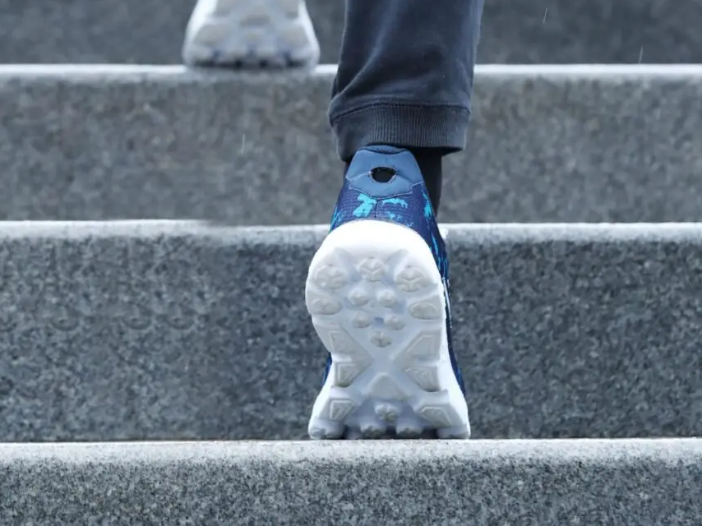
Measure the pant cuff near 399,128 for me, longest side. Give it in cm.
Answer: 9.3cm.
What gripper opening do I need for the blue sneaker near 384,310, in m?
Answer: 0.093m.
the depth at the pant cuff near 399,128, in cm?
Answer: 118.2cm.
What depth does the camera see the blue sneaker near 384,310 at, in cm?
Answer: 114.2cm.
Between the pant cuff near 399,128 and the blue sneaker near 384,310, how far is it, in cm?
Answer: 13.2cm.
